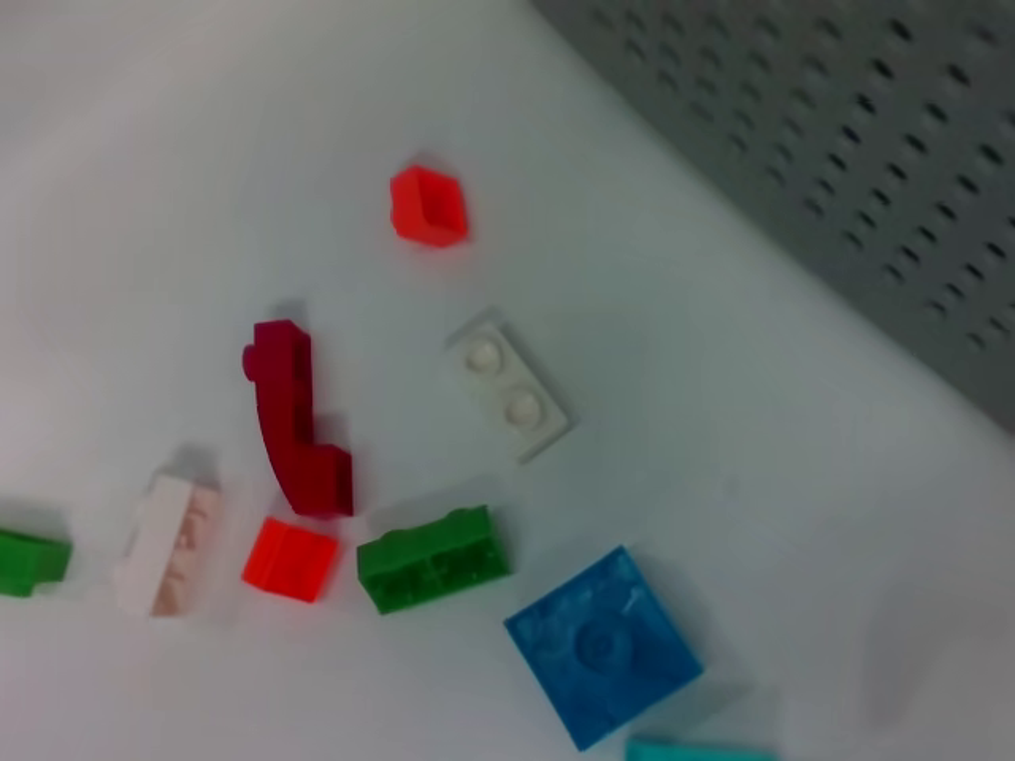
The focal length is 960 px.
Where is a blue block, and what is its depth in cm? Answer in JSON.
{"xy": [600, 642], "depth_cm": 21.0}
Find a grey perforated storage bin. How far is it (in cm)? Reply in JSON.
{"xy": [854, 122], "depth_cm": 15.9}
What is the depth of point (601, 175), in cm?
24.5
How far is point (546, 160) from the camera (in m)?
0.247
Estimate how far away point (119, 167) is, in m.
0.259
